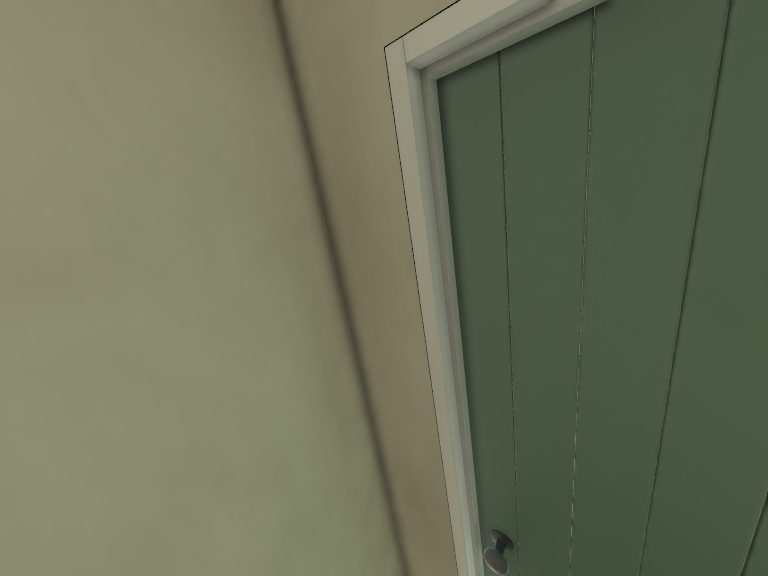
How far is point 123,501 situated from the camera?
0.346 metres

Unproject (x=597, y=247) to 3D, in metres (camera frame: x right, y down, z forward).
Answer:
(0.278, -0.053, 0.360)

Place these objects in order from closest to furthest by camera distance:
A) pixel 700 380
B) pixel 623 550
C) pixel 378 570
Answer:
pixel 700 380
pixel 623 550
pixel 378 570

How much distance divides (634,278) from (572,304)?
0.076 m

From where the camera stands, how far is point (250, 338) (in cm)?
45.9

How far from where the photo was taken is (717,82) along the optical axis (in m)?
0.264

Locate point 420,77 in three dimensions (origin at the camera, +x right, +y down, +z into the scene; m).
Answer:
(0.052, -0.301, 0.394)

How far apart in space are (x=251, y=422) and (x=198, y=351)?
0.158 metres

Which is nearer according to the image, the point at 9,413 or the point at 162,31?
the point at 9,413

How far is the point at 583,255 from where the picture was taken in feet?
1.232

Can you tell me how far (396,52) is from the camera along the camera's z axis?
0.370 metres

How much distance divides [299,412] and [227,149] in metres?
0.476

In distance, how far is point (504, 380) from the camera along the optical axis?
50.9 cm

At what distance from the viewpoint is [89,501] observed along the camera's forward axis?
0.322 metres

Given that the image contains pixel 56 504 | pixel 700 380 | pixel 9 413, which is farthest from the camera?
pixel 700 380

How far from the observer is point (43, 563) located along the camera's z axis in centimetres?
29.8

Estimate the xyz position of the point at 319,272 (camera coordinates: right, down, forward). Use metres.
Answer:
(-0.131, -0.032, 0.561)

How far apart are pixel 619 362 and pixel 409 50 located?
51.1 centimetres

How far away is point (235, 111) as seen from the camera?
1.383 feet

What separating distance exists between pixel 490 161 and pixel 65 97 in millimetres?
505

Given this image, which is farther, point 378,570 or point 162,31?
point 378,570

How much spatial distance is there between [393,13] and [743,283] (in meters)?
0.513
